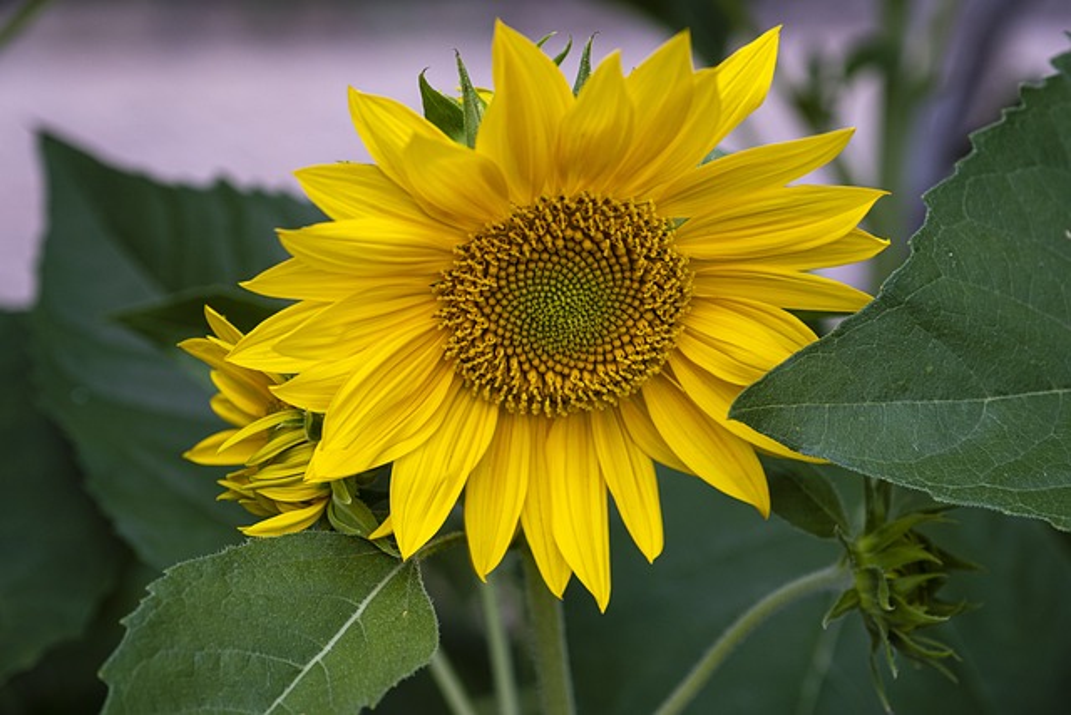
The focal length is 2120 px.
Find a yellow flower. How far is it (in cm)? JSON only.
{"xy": [558, 300], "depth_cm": 50.0}
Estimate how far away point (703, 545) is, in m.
0.695
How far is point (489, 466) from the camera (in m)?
0.486
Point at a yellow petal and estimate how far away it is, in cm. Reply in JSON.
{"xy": [775, 221], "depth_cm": 47.1}
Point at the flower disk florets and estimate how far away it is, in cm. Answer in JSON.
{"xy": [566, 303], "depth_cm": 50.0}
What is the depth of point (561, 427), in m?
0.494
